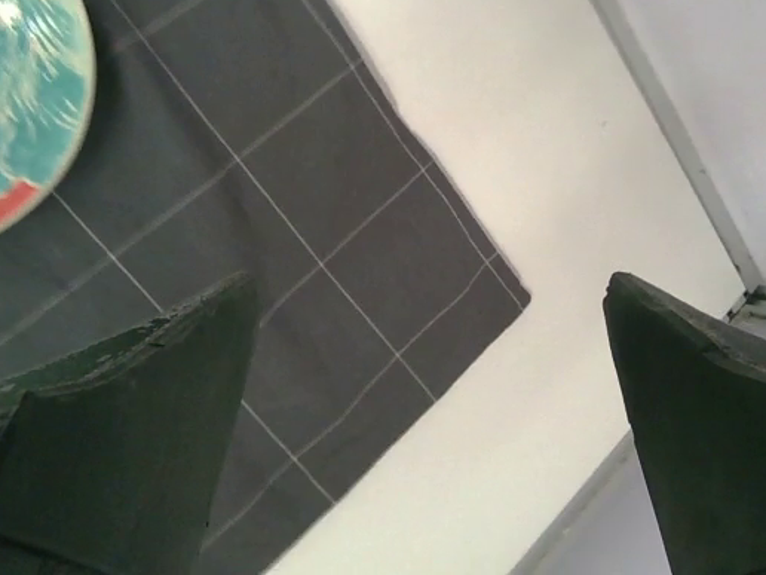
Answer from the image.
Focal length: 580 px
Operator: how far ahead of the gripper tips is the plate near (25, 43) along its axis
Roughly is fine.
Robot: Only counting the approach direction, the plate near (25, 43) is forward of the fingertip plane by 0.18 metres.
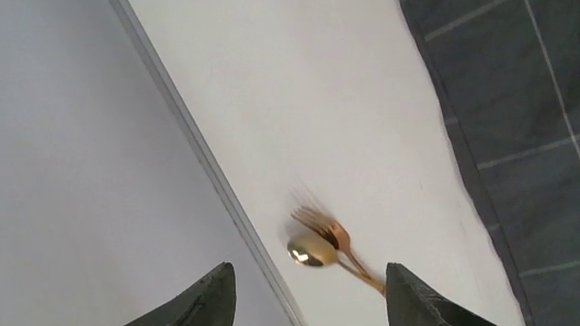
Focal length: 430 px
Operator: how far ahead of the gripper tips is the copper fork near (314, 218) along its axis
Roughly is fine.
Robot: Only counting the approach direction, the copper fork near (314, 218) is forward of the fingertip plane by 0.17 metres.
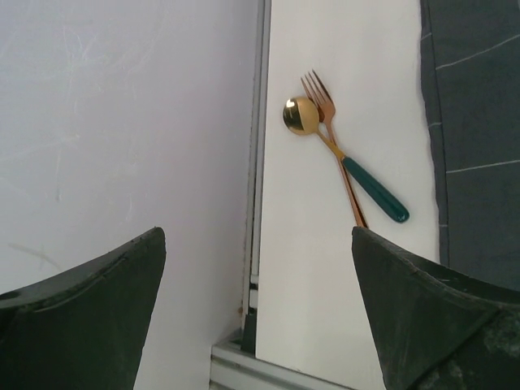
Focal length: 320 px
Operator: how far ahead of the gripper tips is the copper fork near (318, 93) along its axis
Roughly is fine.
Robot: Only counting the approach direction, the copper fork near (318, 93) is forward of the fingertip plane by 0.24 metres.
